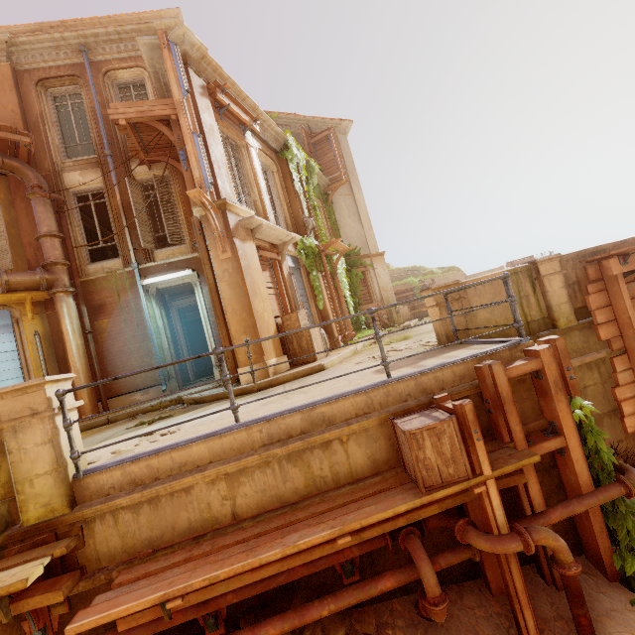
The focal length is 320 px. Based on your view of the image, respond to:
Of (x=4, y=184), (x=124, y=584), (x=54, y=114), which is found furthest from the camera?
(x=54, y=114)

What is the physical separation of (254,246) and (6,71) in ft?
36.1

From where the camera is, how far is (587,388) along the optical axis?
648 centimetres

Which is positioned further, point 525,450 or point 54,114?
point 54,114

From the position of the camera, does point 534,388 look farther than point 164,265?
No

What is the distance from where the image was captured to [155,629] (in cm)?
330

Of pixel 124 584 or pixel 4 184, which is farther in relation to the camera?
pixel 4 184

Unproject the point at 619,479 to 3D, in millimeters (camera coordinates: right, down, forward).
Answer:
(3747, 2012, 3938)

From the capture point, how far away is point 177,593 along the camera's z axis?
2.85 m

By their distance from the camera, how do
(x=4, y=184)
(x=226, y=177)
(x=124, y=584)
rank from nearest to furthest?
(x=124, y=584), (x=226, y=177), (x=4, y=184)

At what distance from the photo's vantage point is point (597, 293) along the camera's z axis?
653cm

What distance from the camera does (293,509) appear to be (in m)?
3.63

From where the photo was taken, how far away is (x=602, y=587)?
12.4ft

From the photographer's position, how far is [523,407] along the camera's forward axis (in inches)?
166

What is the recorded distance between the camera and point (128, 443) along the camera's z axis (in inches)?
194

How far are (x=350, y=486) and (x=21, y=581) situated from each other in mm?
3119

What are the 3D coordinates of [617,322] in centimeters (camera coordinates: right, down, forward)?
(615, 11, 651)

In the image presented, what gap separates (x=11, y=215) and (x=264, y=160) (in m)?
8.66

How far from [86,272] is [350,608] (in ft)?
39.7

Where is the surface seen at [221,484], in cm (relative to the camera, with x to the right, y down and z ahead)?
(-110, 193, 366)

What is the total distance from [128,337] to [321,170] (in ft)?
41.2

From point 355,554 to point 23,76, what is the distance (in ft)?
55.9

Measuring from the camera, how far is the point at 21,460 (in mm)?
3428
